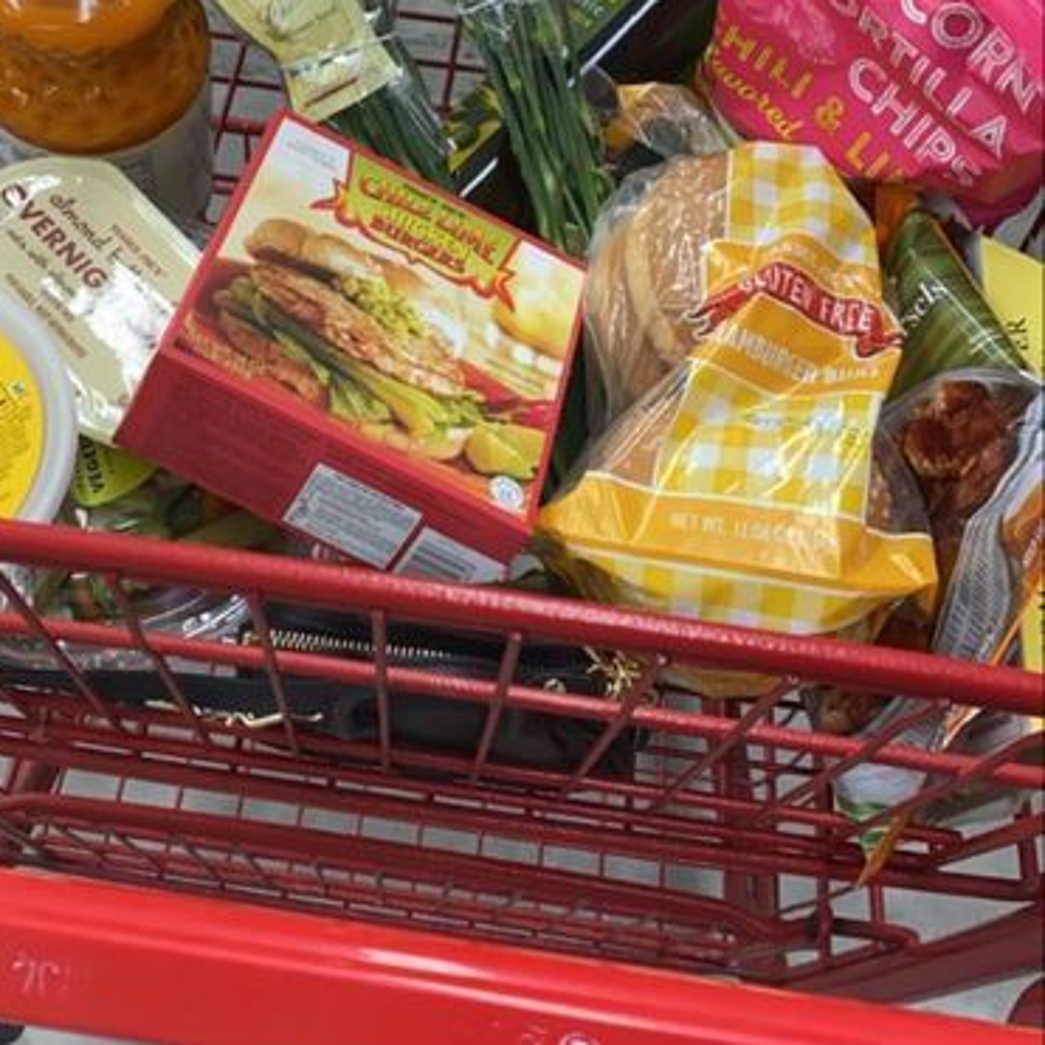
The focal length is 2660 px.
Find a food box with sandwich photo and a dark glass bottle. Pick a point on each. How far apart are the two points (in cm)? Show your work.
Food box with sandwich photo: pixel (364, 361), depth ~ 90.9 cm
Dark glass bottle: pixel (609, 40), depth ~ 108.0 cm
Offset across the image ~ 15.7 cm
Depth offset = 108.0 - 90.9 = 17.1 cm
Distance = sqrt(offset across the image**2 + depth offset**2) = sqrt(15.7**2 + 17.1**2) = 23.2 cm
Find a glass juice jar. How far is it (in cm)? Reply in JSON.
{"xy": [88, 29], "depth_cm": 98.2}
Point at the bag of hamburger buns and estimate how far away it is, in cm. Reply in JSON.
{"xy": [745, 409], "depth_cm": 92.3}
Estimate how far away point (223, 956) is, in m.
0.824
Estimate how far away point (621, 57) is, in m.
1.087
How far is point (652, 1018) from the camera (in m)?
0.817
